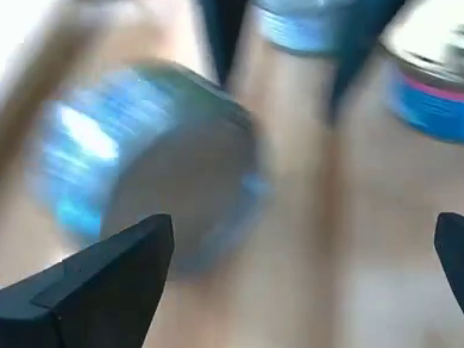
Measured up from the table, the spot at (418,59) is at 4.3 cm.
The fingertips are 5.9 cm off the table.
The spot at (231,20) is 5.9 cm above the table.
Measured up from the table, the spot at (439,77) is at 4.3 cm.
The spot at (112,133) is 8.3 cm above the table.
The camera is 15.8 cm above the table.
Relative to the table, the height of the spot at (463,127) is 1.6 cm.
